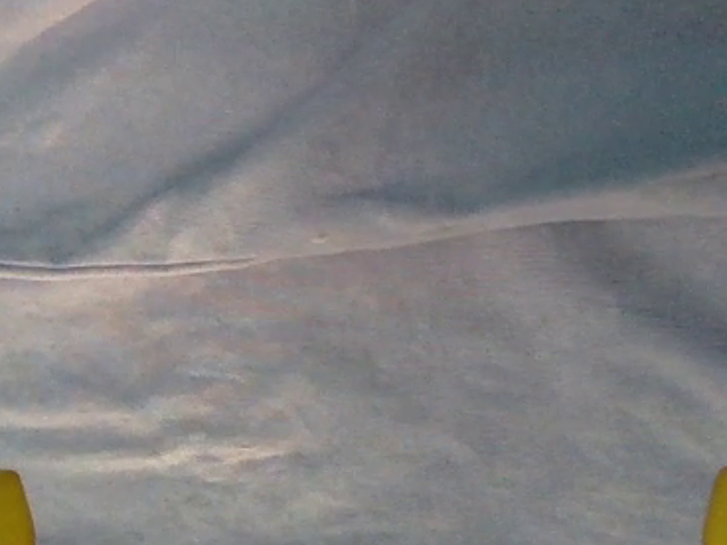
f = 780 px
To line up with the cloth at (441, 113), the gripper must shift right.
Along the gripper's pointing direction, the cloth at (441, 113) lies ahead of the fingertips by 11.1 cm.
